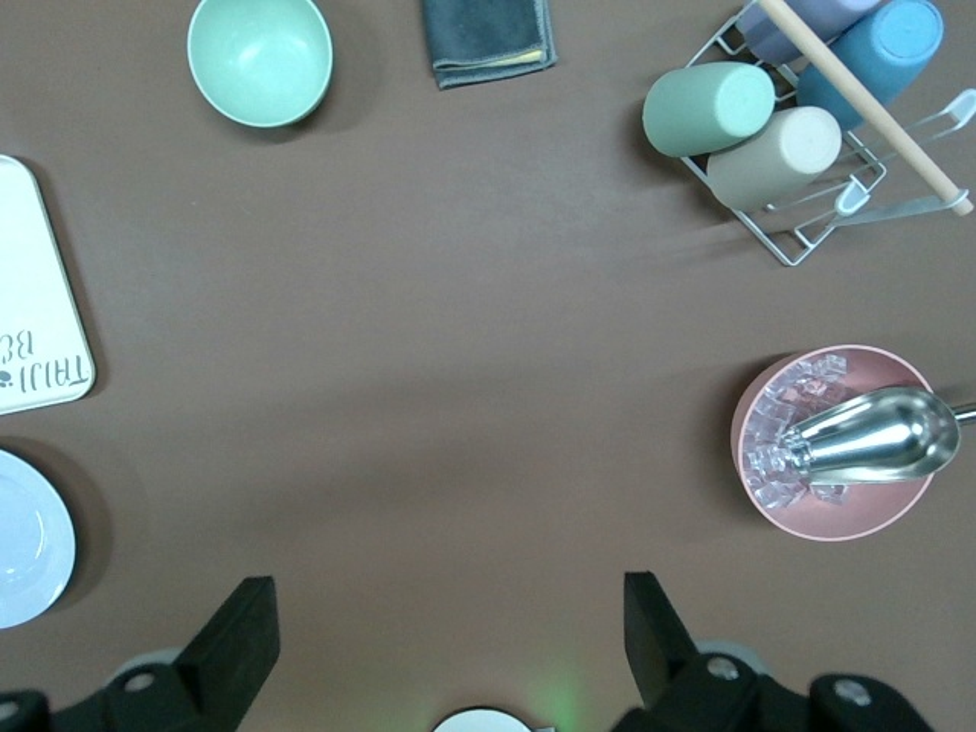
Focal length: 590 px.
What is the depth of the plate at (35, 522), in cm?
68.1
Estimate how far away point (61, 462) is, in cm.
67.1
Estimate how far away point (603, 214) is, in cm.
62.5
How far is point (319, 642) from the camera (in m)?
0.703
